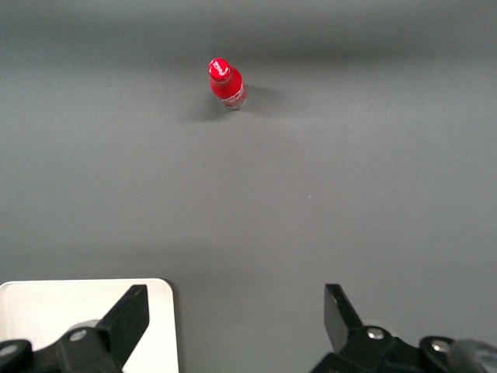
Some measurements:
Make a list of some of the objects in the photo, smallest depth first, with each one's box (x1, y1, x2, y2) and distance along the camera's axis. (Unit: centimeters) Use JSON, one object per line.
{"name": "red bottle", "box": [209, 58, 247, 110], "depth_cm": 43.7}
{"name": "white tray", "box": [0, 278, 179, 373], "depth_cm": 61.9}

